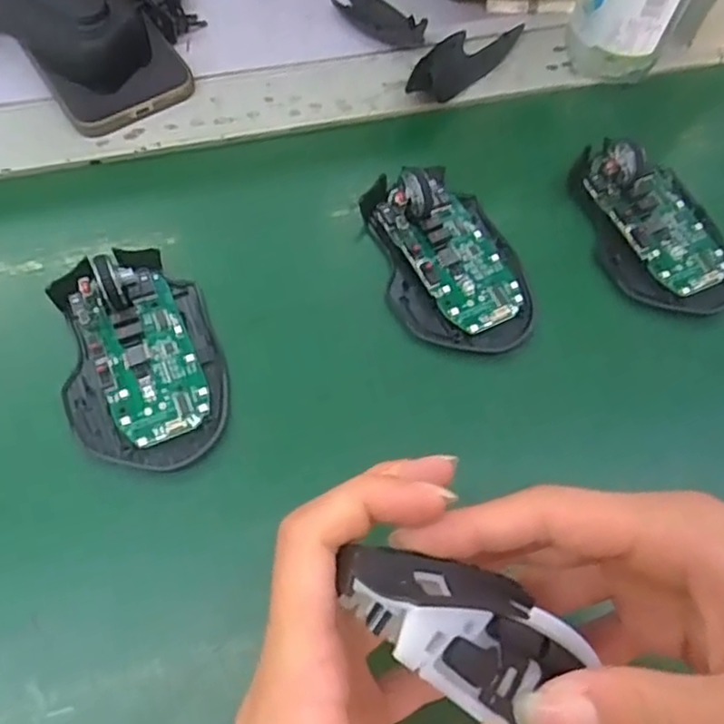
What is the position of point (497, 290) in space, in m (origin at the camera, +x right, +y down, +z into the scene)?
(0.072, -0.038, 0.353)

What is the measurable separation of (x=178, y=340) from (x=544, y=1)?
0.340 m

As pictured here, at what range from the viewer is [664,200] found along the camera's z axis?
0.387 m

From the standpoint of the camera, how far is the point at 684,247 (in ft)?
1.219

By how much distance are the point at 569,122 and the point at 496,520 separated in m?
0.347

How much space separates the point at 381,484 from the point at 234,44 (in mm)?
349

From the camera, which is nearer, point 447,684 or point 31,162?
point 447,684

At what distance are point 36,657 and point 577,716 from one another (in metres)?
0.216

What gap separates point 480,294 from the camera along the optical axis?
0.351 m

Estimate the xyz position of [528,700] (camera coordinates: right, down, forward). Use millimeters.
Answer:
(45, 91, 181)

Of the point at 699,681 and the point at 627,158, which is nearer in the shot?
the point at 699,681

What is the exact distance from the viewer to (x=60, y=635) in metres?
0.281

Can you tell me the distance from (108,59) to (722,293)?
0.374m

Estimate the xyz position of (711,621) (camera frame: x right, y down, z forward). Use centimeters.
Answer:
(9.4, 7.0, 17.9)

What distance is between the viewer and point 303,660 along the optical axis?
6.88 inches

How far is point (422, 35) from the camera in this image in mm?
423

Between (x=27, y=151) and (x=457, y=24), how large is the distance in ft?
0.919

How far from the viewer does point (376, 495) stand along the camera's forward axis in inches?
7.55

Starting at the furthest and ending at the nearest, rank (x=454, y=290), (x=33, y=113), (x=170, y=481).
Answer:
(x=33, y=113) > (x=454, y=290) > (x=170, y=481)

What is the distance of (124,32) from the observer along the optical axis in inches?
15.52

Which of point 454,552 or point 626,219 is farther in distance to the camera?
point 626,219

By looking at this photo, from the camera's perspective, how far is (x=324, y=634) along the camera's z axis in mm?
179

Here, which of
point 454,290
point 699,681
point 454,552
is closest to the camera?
point 699,681
